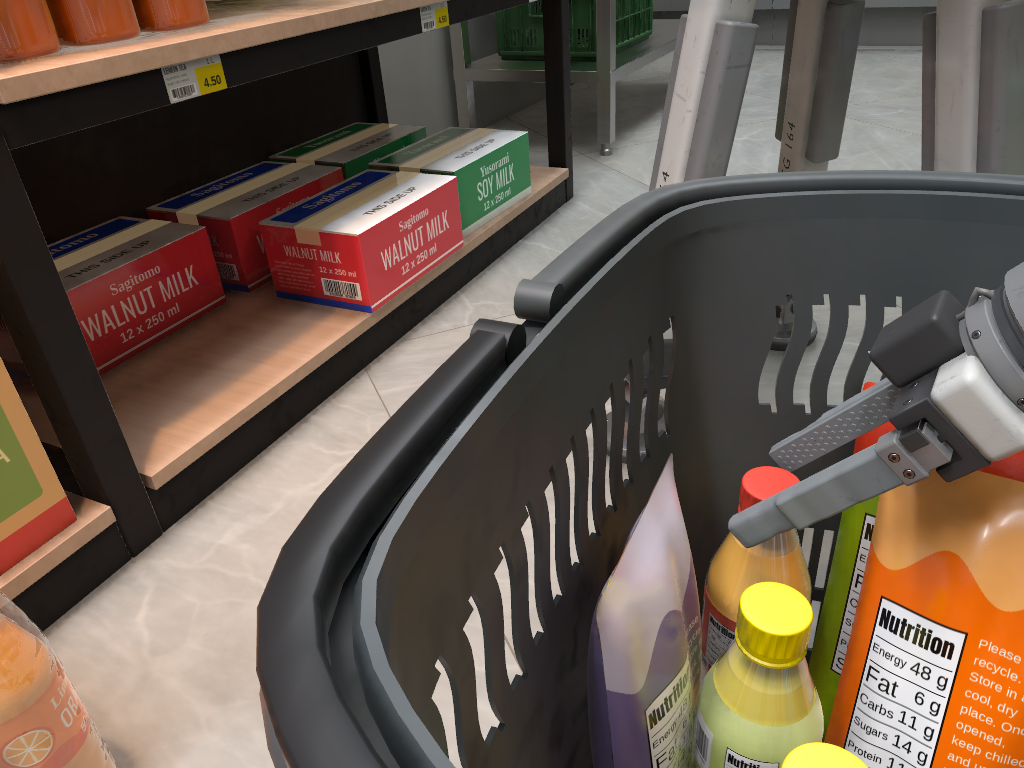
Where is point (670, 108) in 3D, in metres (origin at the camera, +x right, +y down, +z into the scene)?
(0.148, -0.258, 0.718)

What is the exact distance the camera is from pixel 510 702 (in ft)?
1.046

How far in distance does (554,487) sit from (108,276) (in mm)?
804

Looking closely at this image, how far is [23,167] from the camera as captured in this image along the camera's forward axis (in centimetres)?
108.0

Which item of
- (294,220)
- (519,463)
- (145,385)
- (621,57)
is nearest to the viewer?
(519,463)

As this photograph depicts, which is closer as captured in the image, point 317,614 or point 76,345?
point 317,614

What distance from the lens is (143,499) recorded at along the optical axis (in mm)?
771

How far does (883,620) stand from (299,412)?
0.730 m

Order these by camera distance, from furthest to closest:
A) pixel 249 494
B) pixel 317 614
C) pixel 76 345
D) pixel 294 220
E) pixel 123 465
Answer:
1. pixel 294 220
2. pixel 249 494
3. pixel 123 465
4. pixel 76 345
5. pixel 317 614

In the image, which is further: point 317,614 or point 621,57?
point 621,57

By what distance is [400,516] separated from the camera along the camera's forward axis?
0.219 metres

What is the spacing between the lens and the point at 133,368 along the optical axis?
96.2cm

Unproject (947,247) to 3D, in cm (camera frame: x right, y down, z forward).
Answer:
(24.2, -7.6, 42.7)

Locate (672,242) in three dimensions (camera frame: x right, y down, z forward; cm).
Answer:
(8.9, -7.8, 42.4)

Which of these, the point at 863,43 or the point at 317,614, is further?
the point at 863,43

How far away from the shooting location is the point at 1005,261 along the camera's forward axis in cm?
41.7

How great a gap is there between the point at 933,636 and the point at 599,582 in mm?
172

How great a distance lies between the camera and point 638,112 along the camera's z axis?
7.556 ft

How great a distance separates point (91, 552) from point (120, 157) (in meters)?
0.739

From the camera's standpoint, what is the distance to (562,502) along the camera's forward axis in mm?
349

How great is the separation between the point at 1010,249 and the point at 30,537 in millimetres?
767

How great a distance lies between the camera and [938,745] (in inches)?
15.53

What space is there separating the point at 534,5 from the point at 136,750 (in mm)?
2096
